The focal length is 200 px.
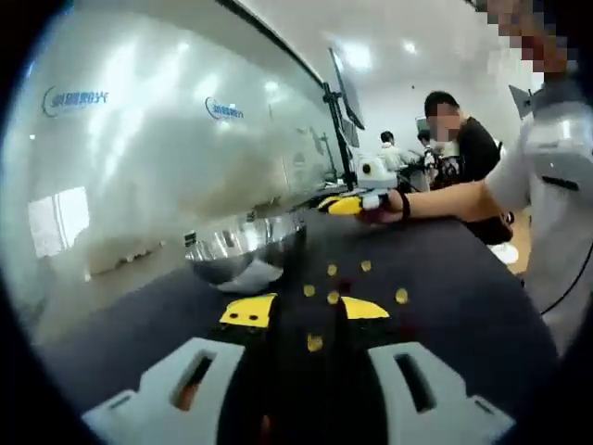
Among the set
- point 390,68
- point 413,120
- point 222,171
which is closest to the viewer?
point 222,171

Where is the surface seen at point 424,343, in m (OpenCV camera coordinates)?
(0.111, 0.117, 0.122)

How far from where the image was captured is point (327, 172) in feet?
7.598

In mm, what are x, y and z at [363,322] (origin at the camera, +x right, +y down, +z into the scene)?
(29, 50, 79)

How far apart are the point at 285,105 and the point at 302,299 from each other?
1.495 meters

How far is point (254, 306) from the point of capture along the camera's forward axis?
9.3cm

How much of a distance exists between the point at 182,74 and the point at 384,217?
0.858m

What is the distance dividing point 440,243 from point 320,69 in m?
2.902

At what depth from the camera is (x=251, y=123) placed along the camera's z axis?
948mm

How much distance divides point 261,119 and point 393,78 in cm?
336.4

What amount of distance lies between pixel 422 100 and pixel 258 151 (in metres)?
3.635

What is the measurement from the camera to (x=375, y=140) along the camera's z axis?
346.6 cm

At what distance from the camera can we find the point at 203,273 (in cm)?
22.8

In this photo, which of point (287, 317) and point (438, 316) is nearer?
point (438, 316)

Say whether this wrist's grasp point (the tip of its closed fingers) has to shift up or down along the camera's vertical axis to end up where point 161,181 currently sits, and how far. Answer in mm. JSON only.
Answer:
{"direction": "up", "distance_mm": 153}

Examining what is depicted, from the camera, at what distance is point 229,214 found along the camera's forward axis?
777 millimetres

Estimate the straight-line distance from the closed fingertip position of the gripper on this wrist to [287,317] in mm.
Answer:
122

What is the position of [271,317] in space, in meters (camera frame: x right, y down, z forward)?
(-0.015, 0.050, 0.085)

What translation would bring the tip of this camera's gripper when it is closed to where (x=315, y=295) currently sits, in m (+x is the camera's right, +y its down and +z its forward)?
(0.021, 0.061, 0.131)

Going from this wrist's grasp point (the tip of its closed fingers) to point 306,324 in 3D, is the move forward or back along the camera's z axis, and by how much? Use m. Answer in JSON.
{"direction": "forward", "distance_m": 0.075}

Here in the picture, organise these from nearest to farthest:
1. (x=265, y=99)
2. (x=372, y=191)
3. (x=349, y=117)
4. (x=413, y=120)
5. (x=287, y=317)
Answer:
1. (x=287, y=317)
2. (x=372, y=191)
3. (x=349, y=117)
4. (x=265, y=99)
5. (x=413, y=120)

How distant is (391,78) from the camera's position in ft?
9.192

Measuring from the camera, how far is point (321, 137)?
2.211m

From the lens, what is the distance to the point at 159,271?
0.446 meters

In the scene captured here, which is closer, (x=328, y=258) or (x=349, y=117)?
(x=328, y=258)

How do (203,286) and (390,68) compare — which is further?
(390,68)

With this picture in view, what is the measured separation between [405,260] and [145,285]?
2.014ft
